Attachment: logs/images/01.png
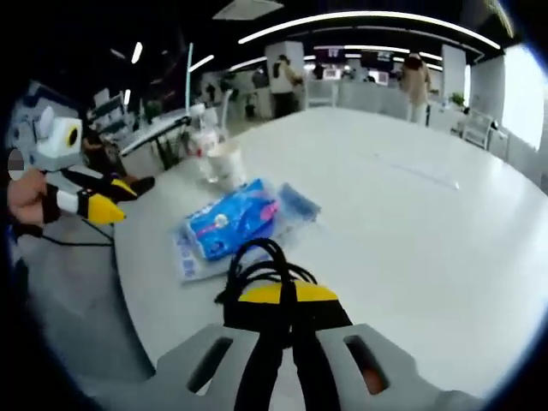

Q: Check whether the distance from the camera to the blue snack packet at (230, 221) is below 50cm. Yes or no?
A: yes
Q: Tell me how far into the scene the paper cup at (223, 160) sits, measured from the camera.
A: 30.5cm
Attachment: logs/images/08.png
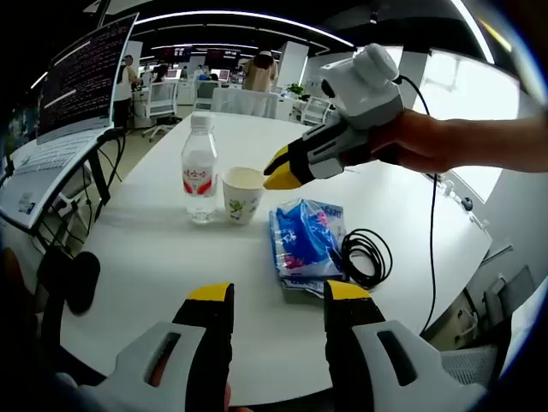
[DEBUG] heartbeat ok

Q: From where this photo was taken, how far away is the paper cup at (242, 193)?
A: 25.8cm
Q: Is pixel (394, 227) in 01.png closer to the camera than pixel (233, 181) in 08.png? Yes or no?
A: yes
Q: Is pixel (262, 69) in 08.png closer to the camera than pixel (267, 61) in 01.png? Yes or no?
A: yes
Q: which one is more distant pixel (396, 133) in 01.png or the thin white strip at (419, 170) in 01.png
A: pixel (396, 133) in 01.png
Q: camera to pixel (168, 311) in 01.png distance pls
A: 16.0cm
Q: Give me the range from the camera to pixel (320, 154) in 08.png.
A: 17.6cm
